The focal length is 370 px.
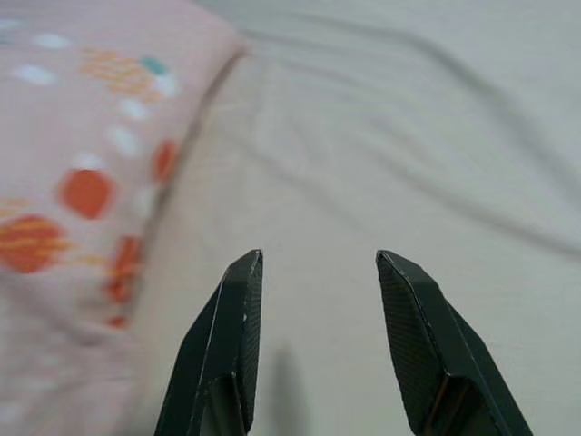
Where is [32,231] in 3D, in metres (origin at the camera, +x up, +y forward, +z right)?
(-0.008, 0.179, -0.125)

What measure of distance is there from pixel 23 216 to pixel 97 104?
97 millimetres

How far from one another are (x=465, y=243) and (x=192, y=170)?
0.248 metres

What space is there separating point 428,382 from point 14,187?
20.5 cm

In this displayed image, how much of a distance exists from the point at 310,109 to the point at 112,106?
22.6 centimetres

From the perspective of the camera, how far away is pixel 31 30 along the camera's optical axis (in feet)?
0.887

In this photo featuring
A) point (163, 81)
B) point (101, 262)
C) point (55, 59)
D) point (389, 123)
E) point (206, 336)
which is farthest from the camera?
point (389, 123)

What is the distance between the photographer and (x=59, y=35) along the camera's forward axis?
27.6cm

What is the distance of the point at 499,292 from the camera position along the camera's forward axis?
25.1 cm

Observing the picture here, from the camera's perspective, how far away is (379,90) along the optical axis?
0.443 m

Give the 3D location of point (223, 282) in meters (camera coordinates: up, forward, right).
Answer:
(-0.018, 0.098, -0.018)

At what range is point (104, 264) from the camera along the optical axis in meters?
0.203

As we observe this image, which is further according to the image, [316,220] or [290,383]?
[316,220]

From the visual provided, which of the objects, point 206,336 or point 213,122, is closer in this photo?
point 206,336

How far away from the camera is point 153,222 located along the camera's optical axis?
0.312 meters

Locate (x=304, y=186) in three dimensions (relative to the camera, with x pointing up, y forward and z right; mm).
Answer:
(26, 332, 13)

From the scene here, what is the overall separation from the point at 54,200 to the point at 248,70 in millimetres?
370

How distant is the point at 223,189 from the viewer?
336 millimetres

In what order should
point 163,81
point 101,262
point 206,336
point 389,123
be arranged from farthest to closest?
point 389,123, point 163,81, point 101,262, point 206,336

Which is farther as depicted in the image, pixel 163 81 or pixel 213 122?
pixel 213 122

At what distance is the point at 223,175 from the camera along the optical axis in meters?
0.349

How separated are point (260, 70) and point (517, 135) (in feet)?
1.051

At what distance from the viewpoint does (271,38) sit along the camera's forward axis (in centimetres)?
57.4
